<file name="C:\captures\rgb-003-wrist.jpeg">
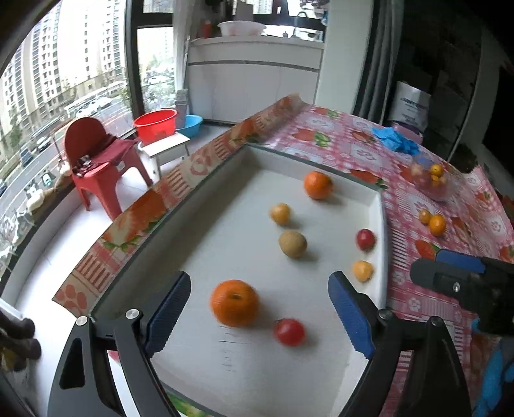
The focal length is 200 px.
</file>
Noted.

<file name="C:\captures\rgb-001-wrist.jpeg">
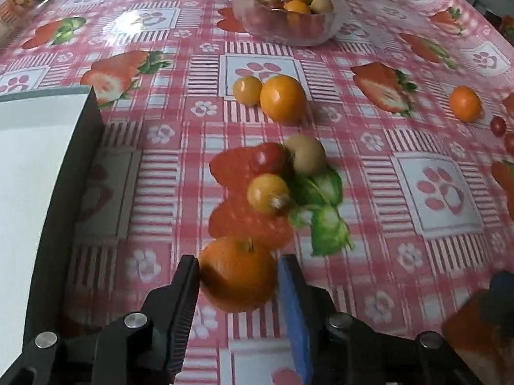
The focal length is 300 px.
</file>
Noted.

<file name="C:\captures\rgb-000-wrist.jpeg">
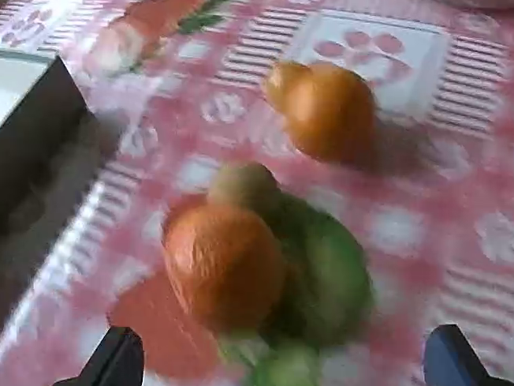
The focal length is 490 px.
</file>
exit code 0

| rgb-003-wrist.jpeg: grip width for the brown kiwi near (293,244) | 1 inch. |
